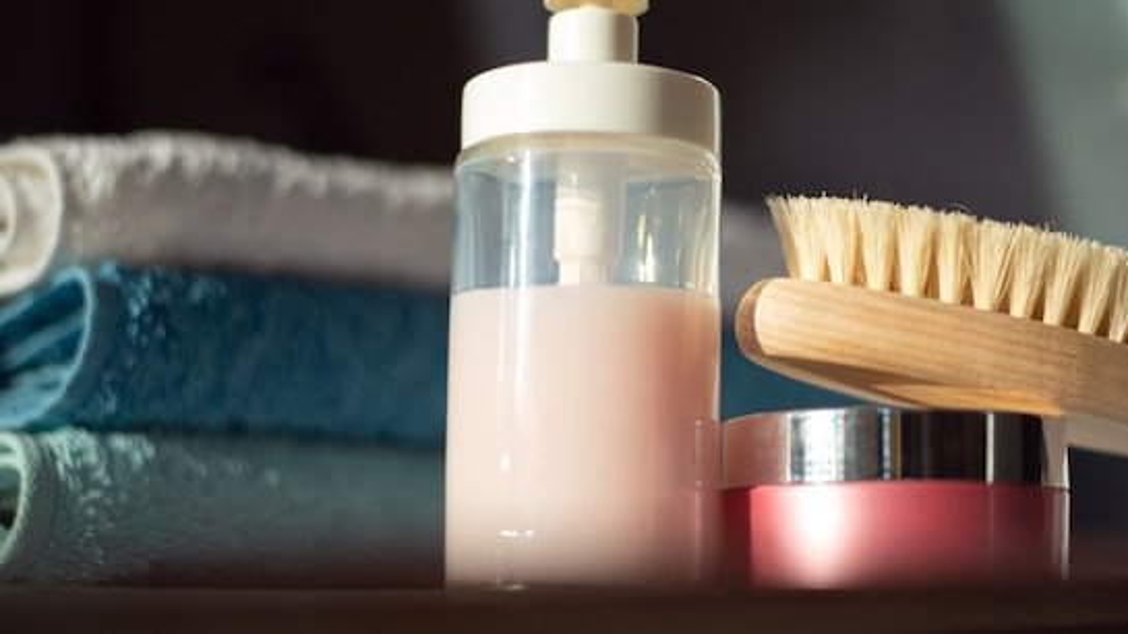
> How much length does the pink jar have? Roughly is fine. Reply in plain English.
Looks like 8 cm.
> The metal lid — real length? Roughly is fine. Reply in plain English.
8 cm or so.
